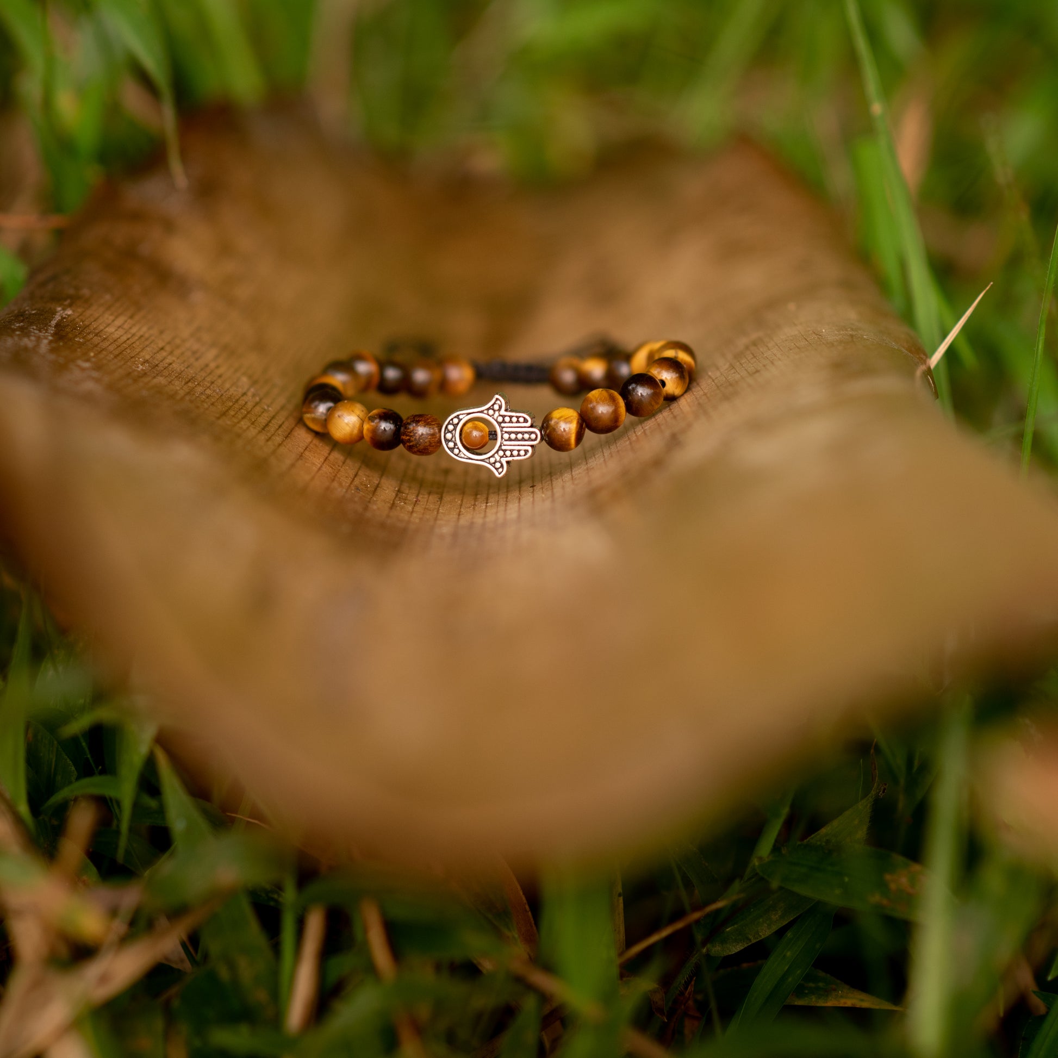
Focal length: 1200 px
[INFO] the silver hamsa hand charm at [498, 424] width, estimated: 1.5 centimeters
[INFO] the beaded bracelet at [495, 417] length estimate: 7.3 centimeters
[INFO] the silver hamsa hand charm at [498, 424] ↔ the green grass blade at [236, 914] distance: 9.8 centimeters
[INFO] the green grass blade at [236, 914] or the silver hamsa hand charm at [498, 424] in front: the green grass blade
